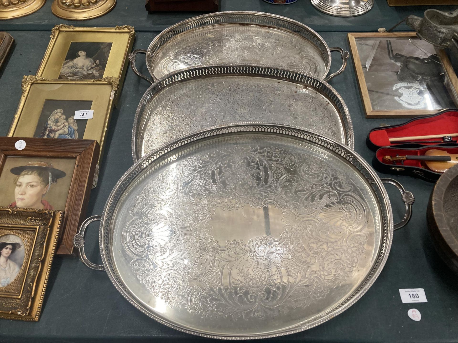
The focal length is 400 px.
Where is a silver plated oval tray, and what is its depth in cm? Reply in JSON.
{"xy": [246, 232], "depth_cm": 74.2}
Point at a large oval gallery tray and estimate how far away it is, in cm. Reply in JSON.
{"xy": [236, 104], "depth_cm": 89.7}
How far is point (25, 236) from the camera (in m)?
0.760
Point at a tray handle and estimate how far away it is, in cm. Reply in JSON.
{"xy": [81, 242], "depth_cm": 71.3}
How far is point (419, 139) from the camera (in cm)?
87.6
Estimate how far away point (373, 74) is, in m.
1.004
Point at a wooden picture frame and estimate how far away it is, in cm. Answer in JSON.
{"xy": [68, 102], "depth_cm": 95.7}
